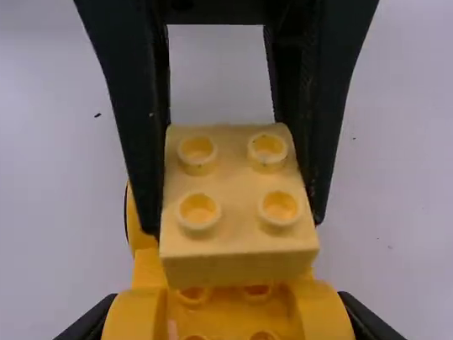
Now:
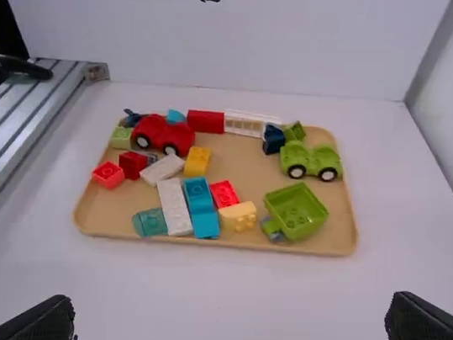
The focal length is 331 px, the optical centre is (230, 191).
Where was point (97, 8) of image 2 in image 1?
out of view
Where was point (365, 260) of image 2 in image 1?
out of view
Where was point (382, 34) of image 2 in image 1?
out of view
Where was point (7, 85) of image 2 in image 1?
out of view
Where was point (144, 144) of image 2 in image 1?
out of view
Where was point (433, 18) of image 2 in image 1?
out of view
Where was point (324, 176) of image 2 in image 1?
out of view
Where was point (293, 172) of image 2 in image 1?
out of view
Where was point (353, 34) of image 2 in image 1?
out of view
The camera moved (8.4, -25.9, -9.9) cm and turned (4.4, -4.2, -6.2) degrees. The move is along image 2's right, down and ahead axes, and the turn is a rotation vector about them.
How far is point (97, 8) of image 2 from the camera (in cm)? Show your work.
Match in image 1: out of view, so can't triangulate
Depth by eye ~ 60.1 cm
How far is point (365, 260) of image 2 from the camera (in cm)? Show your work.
Match in image 1: out of view, so can't triangulate
Depth by eye ~ 42.4 cm
